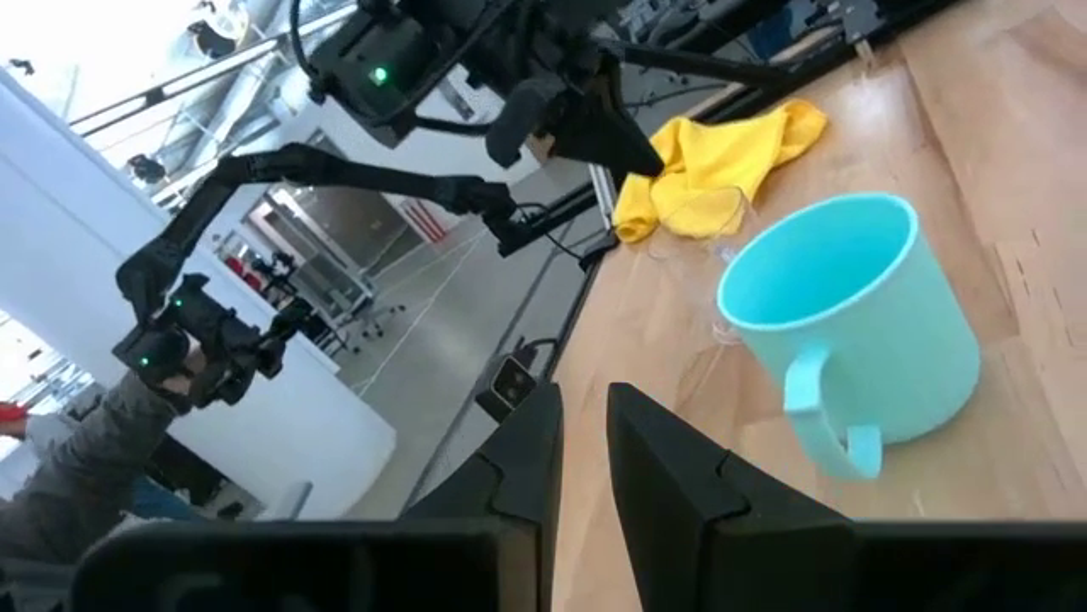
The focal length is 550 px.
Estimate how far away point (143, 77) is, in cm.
350.8
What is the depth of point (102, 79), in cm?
334.5
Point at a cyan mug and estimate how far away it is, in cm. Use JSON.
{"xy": [851, 323], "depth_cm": 21.0}
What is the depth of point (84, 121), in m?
3.241
